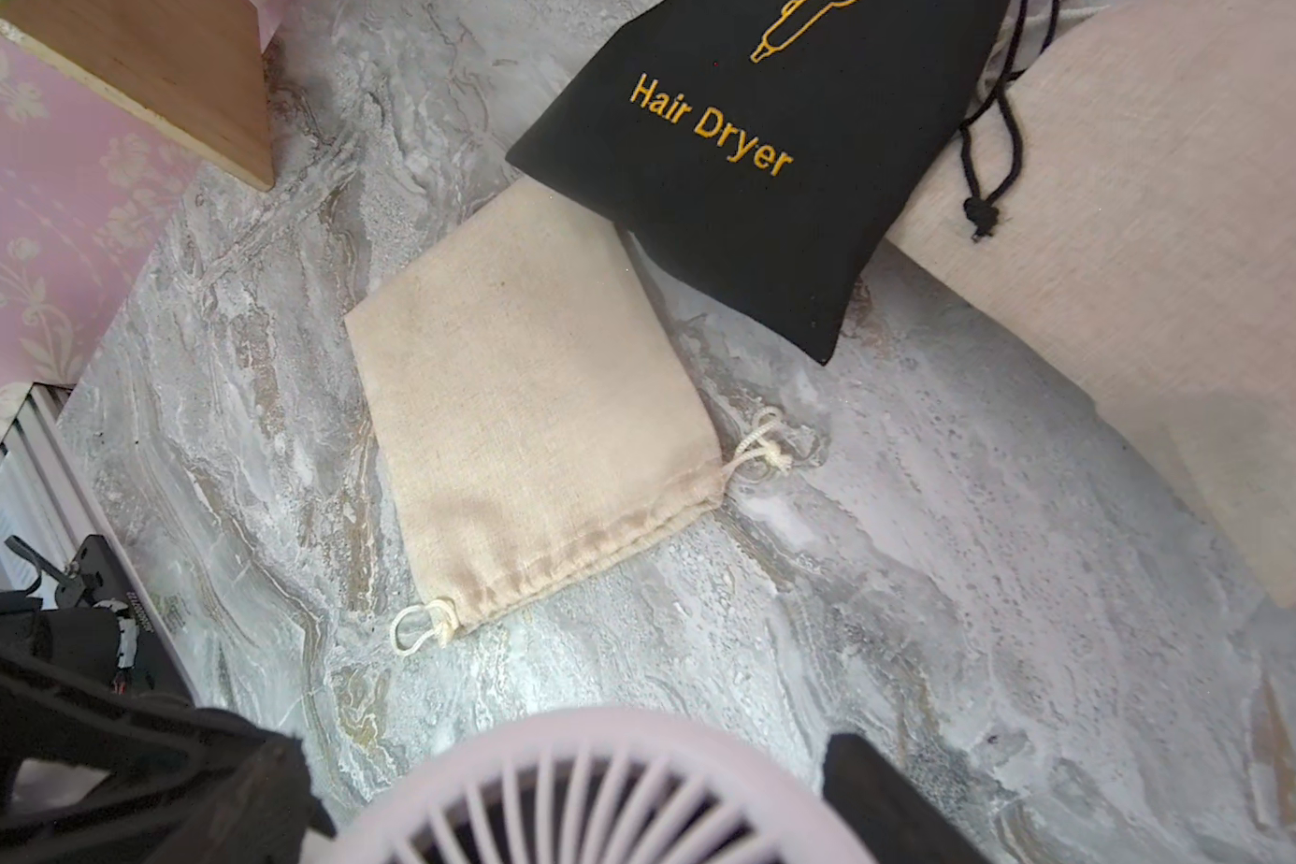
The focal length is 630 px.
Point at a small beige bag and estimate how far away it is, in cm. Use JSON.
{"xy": [532, 418], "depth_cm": 39.5}
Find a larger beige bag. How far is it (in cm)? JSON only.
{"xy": [1214, 253], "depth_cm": 21.3}
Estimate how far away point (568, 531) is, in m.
0.369
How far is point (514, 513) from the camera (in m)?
0.388
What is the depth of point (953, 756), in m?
0.273
